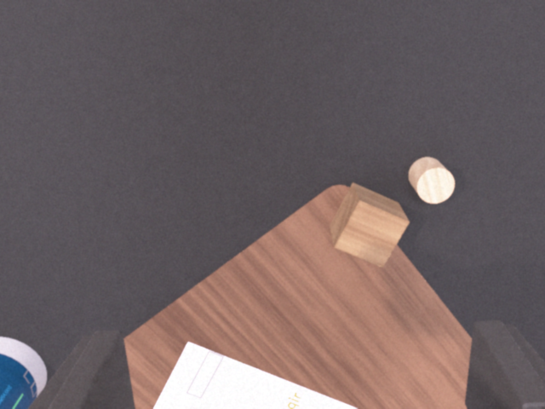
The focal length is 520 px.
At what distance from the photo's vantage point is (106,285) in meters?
0.33

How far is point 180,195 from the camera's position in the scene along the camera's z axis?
30.6 centimetres

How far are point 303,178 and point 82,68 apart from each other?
134 millimetres

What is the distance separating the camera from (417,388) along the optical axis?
35.4cm

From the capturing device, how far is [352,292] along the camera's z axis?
327 millimetres

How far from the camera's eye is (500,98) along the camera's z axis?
28.1 cm

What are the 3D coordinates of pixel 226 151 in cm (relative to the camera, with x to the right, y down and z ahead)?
(-2.6, -3.0, 29.5)

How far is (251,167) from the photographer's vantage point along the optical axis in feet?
0.98

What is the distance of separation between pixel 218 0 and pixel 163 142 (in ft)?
0.27

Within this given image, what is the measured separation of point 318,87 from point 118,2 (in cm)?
11.1

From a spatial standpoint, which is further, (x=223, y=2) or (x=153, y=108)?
(x=153, y=108)

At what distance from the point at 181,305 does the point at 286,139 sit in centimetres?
12.7

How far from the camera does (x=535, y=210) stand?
305 millimetres

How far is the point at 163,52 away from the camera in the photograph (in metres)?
0.28

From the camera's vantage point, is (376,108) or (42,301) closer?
(376,108)

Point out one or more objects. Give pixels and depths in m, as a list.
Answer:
- cube [368,225]: 0.277 m
- cylinder [431,180]: 0.277 m

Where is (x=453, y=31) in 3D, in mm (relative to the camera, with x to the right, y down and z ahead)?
(96, -91, 269)

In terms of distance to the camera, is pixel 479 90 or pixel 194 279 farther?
pixel 194 279
